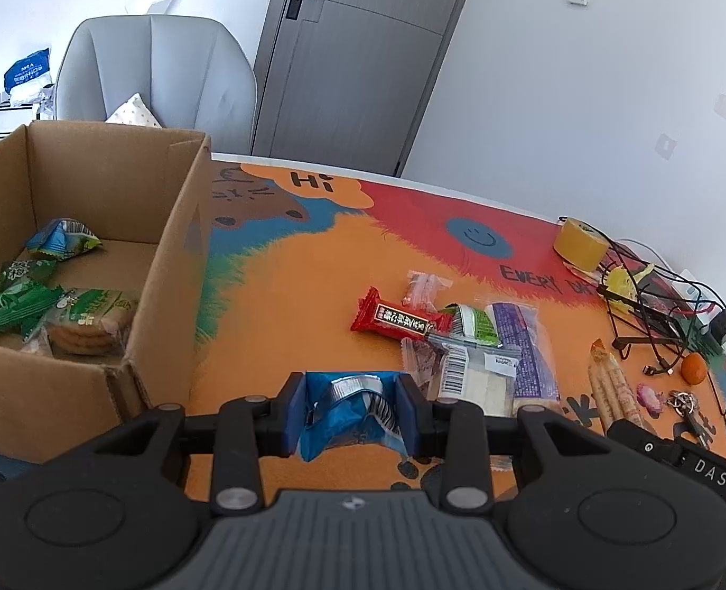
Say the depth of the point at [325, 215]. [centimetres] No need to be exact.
41
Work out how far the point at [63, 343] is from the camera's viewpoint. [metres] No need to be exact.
0.17
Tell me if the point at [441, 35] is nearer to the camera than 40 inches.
nope
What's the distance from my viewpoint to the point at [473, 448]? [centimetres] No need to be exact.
8
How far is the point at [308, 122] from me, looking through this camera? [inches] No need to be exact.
70
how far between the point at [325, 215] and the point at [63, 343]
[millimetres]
291
